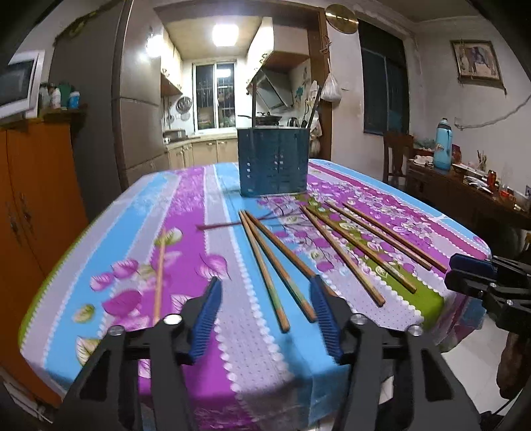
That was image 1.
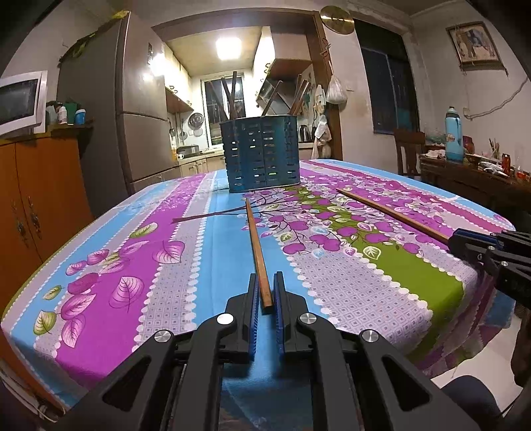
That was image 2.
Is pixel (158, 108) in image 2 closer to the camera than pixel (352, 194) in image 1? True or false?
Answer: False.
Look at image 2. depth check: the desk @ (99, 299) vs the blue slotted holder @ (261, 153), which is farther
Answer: blue slotted holder
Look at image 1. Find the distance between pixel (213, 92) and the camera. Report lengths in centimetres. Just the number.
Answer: 303.3
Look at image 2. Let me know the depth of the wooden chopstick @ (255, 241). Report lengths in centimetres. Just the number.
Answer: 18.6
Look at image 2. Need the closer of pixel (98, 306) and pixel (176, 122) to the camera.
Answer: pixel (98, 306)
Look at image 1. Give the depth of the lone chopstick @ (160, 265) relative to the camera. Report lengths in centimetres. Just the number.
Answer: 22.0
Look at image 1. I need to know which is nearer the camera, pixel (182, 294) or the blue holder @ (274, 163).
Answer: pixel (182, 294)
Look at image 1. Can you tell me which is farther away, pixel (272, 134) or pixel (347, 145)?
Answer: pixel (347, 145)
